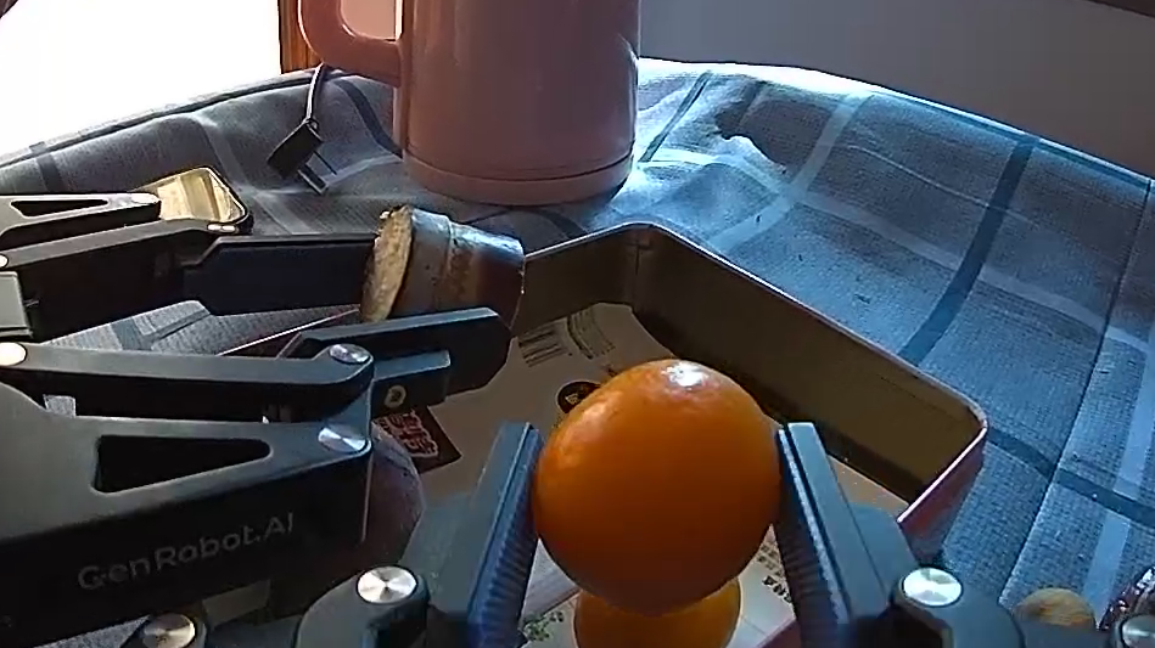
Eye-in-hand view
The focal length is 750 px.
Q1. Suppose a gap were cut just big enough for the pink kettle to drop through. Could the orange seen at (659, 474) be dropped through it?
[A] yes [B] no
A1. [A]

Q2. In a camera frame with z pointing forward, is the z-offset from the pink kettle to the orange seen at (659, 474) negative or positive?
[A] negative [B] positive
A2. [A]

